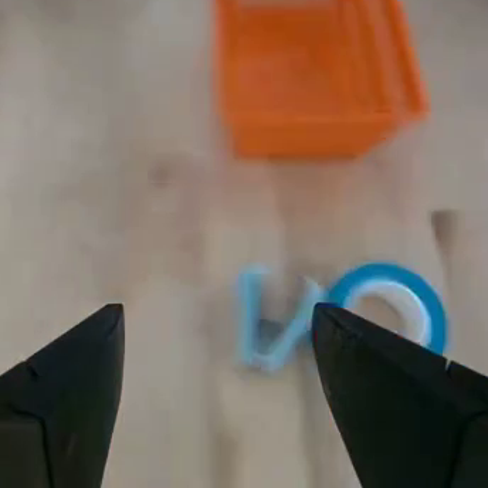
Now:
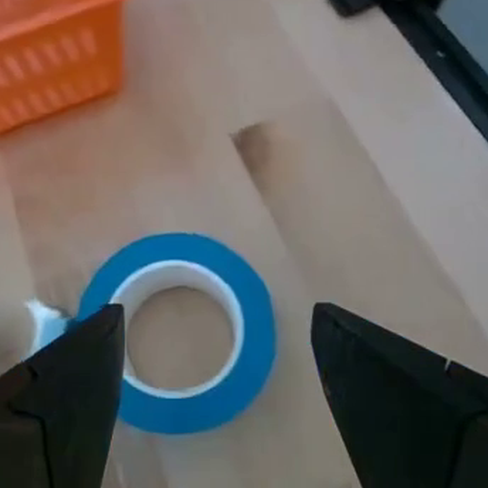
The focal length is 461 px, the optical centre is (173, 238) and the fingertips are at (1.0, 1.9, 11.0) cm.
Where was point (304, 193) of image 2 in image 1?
[470, 265]
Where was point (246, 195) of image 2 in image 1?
[431, 253]
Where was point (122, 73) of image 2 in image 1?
[371, 148]
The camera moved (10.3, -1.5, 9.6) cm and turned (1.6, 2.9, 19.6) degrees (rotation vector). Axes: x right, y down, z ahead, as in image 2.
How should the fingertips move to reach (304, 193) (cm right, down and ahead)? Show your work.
In image 1: (470, 265)
Lens distortion: small
With the camera's turn undone = (470, 265) rotated by (-1.6, -2.9, -19.6) degrees = (432, 182)
Shift in x = 432 - 304 = 128 px
Pixels from centre = 432 - 173 = 259 px
Depth = (focal length × move right - pixels from centre × move ahead) / shift = (461 × 10.3 - 259 × 9.6) / 128 = (4748.3 - 2486.4) / 128 = 2261.9 / 128 = 17.7 cm
Right of the camera = (x - centre x) × depth / focal length = (304 - 173) × 17.7 / 461 = 5.0 cm
Down from the camera = (y - centre y) × depth / focal length = (193 - 238) × 17.7 / 461 = -1.7 cm
From the fingertips = (right, down, depth) - fingertips = (5.0, -1.7, 17.7) - (1.0, 1.9, 11.0) = (4.0, -3.6, 6.7) cm
If I closed now, would that point be between the fingertips? no
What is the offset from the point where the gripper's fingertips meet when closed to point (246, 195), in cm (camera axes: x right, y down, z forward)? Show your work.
In image 1: (431, 253)
Lens distortion: small
With the camera's turn undone = (431, 253) rotated by (-1.6, -2.9, -19.6) degrees = (394, 184)
Shift in x = 394 - 246 = 148 px
Pixels from centre = 394 - 173 = 221 px
Depth = (focal length × move right - pixels from centre × move ahead) / shift = (461 × 10.3 - 221 × 9.6) / 148 = (4748.3 - 2121.6) / 148 = 2626.7 / 148 = 17.7 cm
Right of the camera = (x - centre x) × depth / focal length = (246 - 173) × 17.7 / 461 = 2.8 cm
Down from the camera = (y - centre y) × depth / focal length = (195 - 238) × 17.7 / 461 = -1.7 cm
From the fingertips = (right, down, depth) - fingertips = (2.8, -1.7, 17.7) - (1.0, 1.9, 11.0) = (1.8, -3.6, 6.7) cm
If I closed now, would that point be between the fingertips? no
